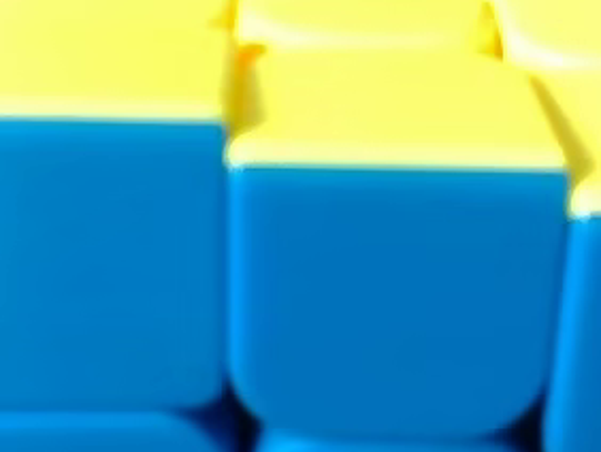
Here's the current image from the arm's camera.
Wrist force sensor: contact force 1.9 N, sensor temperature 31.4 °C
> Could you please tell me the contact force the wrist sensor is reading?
1.9 N
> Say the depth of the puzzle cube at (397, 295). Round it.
In camera coordinates, the puzzle cube at (397, 295) has a depth of 3 inches.
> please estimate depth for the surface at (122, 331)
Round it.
In camera coordinates, the surface at (122, 331) has a depth of 3 inches.
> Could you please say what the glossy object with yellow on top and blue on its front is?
A puzzle cube
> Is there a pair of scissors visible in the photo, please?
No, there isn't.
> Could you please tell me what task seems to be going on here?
The robot seems to be looking closely at or handling a puzzle cube.
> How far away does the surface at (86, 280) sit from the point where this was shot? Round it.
The depth of the surface at (86, 280) is 3 inches.
